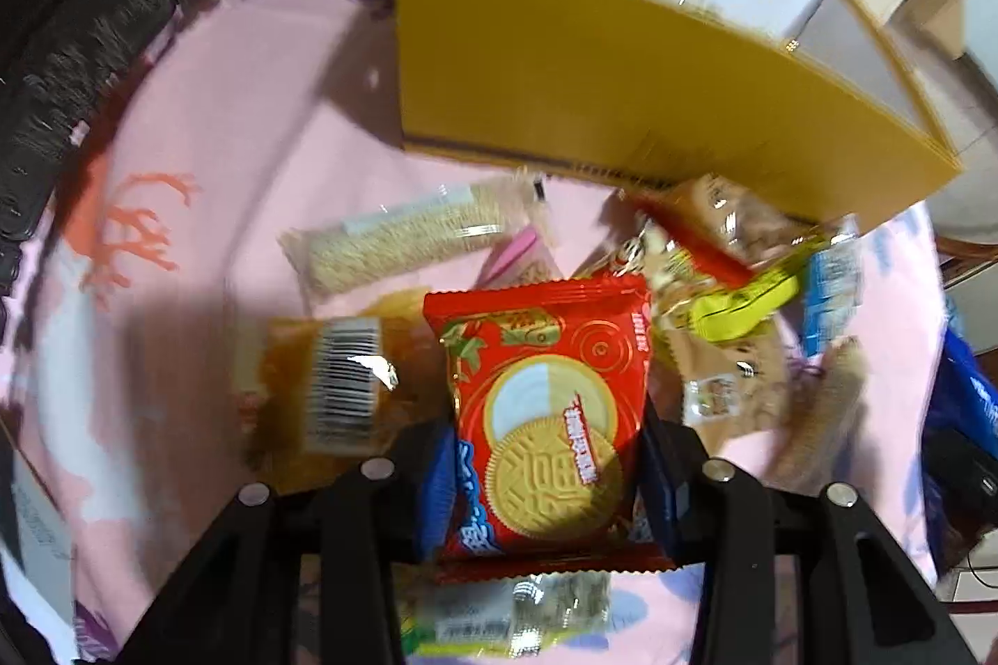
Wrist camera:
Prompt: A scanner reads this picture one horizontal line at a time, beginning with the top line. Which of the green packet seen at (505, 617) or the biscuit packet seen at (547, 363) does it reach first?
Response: the biscuit packet

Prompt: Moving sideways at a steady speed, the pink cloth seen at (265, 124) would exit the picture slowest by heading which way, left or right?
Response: right

